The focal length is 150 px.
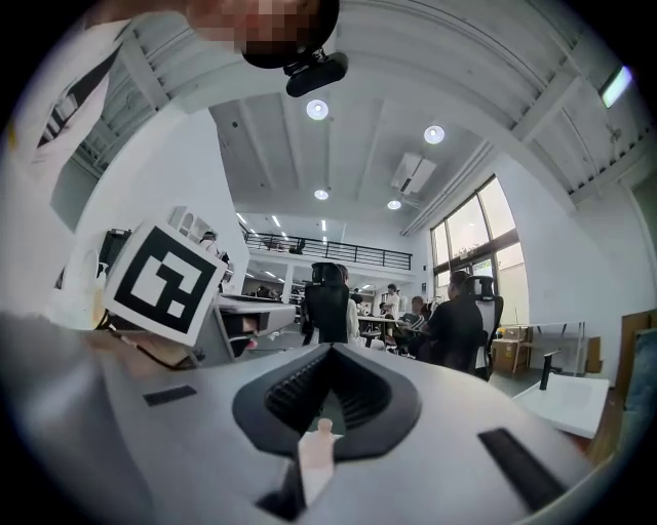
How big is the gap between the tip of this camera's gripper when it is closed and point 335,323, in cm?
113.8

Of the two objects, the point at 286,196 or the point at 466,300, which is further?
the point at 286,196

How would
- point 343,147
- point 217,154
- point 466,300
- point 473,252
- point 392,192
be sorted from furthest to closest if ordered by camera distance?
point 392,192 > point 343,147 > point 473,252 > point 217,154 > point 466,300

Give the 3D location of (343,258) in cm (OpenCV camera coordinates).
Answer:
(51.0, -34.3, 649.3)

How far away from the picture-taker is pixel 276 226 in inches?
279.55

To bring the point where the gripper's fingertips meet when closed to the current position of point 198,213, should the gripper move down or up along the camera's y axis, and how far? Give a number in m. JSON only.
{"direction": "up", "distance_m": 0.997}

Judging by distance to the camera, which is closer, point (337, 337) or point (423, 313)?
point (337, 337)

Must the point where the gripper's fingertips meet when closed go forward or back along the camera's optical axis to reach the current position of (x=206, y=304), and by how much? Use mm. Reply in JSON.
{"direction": "back", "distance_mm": 23}

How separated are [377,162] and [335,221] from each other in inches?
119.85

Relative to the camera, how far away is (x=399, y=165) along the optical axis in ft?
13.401

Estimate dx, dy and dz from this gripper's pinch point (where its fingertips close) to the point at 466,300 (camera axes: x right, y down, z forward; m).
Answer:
(1.002, 0.197, 0.802)

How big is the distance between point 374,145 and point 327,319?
17.515 feet

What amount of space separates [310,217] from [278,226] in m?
1.738

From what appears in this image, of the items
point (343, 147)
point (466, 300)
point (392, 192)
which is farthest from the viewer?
point (392, 192)

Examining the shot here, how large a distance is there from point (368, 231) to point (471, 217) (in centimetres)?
409.7

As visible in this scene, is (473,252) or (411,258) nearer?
(473,252)

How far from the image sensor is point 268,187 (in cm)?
618.5

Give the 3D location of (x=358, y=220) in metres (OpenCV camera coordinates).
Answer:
(1.207, -2.031, 6.571)

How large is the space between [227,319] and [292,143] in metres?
6.047

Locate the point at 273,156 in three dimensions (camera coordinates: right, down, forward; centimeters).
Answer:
(-217.9, -418.5, 489.0)

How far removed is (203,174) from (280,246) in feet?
14.698

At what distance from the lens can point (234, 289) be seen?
3.679 m

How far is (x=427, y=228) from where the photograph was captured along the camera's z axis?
19.042 feet

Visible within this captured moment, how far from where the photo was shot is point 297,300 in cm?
617.2

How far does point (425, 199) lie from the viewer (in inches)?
203.50

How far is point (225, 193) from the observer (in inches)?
110.06

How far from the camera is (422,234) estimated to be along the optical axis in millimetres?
5952
